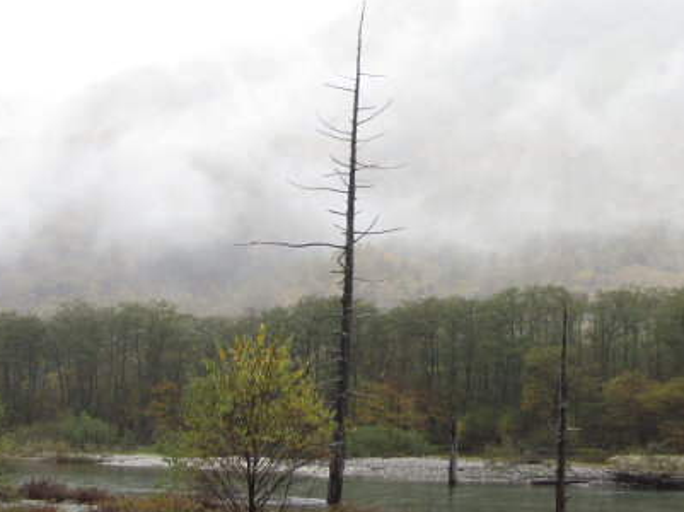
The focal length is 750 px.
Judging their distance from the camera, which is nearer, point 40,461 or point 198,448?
point 198,448

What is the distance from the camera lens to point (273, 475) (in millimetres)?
16453

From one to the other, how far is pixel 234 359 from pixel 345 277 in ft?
15.3

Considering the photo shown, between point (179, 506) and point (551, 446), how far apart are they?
62.2m

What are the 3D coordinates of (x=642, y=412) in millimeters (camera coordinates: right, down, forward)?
(29949, 15601, 72707)

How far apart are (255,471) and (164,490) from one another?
3.05 meters

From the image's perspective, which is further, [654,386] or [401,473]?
[654,386]

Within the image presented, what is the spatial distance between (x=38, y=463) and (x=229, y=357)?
64.5 metres

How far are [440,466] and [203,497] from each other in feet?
167

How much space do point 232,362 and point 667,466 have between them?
50644 mm

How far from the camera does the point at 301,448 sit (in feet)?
53.4

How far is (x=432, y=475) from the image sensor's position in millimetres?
59256

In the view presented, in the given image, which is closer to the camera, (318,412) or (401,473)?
(318,412)

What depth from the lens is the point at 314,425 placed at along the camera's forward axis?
1648 cm

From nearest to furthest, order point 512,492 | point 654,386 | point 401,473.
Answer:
point 512,492 → point 401,473 → point 654,386

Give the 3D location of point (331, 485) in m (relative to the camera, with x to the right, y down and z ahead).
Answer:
(-0.24, 5.86, 19.27)

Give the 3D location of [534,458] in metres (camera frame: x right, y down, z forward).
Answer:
(17.44, 18.30, 66.68)

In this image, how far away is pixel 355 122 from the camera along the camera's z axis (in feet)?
64.1

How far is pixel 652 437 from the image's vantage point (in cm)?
7270

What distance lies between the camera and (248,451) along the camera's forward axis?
15878 mm

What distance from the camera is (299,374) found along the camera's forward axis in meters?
16.2

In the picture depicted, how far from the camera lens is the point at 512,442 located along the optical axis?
75516 mm

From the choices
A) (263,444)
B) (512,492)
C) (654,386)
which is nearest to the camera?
(263,444)
